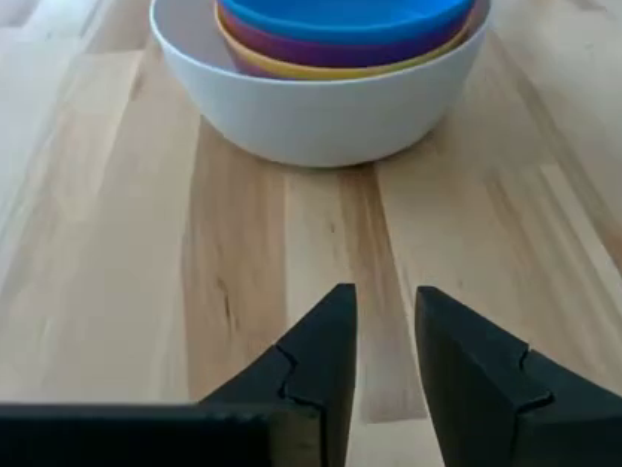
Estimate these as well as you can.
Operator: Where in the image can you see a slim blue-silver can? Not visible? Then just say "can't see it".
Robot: can't see it
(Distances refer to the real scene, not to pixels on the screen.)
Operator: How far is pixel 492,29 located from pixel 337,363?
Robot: Straight line: 31.9 cm.
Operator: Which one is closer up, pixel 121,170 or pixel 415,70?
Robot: Pretty sure it's pixel 415,70.
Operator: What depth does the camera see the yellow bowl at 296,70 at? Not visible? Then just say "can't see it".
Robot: Approximately 20.3 cm.
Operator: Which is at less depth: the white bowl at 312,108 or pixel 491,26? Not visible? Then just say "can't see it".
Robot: Closer: the white bowl at 312,108
